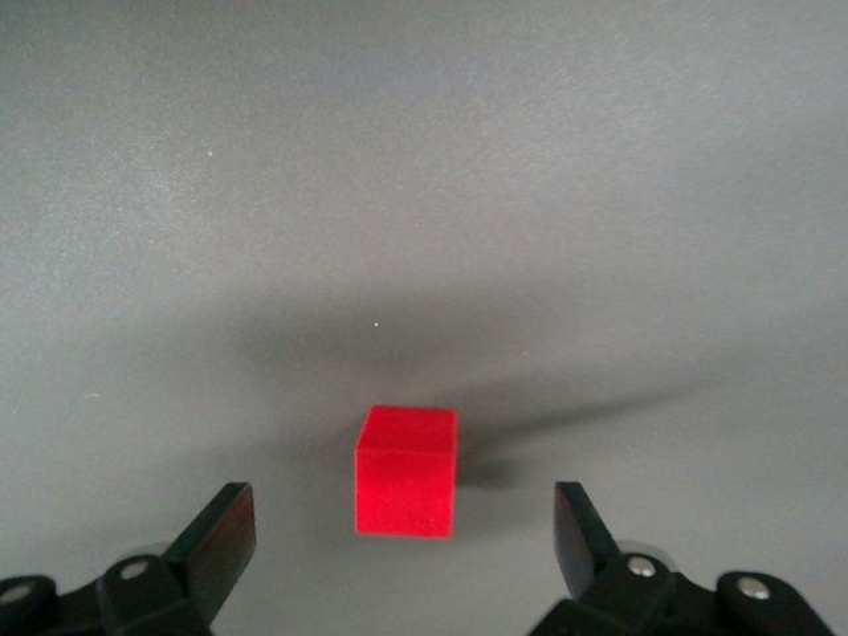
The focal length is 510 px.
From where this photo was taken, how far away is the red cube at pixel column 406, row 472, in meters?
About 0.173 m.

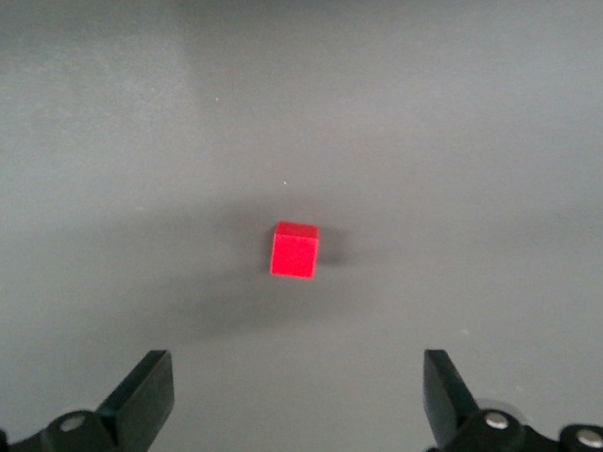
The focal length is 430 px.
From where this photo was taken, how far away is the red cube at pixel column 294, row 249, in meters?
About 0.342 m.

